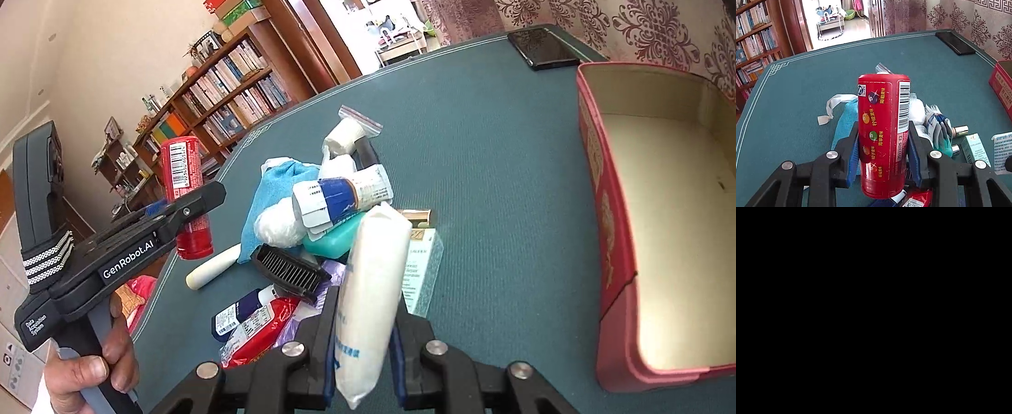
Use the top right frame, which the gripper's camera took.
whats closer to the camera the black phone at (956, 43) or the small teal carton at (976, 149)
Reply in plain English. Answer: Comparing the black phone at (956, 43) with the small teal carton at (976, 149), the nearer to the camera is the small teal carton.
Which is nearer to us in this shot, the table at (798, 94) or the red canister at (883, 132)? Reply in plain English. Answer: Of the table at (798, 94) and the red canister at (883, 132), the camera is closer to the red canister.
Would the red canister at (883, 132) go between two walls 2 inches apart? Answer: yes
